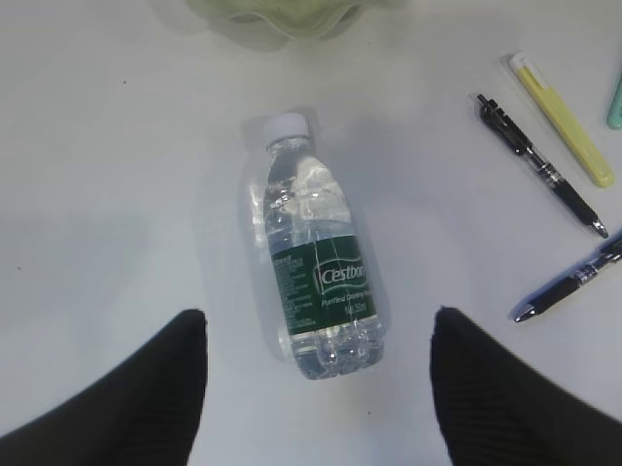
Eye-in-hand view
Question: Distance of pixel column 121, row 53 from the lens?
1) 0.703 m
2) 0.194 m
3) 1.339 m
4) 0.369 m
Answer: 4

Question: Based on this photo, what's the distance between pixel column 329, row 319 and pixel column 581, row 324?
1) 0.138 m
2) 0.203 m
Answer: 2

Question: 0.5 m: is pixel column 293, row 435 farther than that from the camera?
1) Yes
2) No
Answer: 2

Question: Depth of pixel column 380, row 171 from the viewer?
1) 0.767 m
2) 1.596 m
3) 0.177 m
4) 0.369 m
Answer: 4

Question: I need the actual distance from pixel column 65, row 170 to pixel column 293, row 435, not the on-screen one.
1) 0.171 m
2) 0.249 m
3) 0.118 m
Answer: 2

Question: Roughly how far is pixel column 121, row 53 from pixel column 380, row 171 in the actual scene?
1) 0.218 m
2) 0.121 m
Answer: 1

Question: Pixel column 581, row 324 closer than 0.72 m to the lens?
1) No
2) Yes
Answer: 2

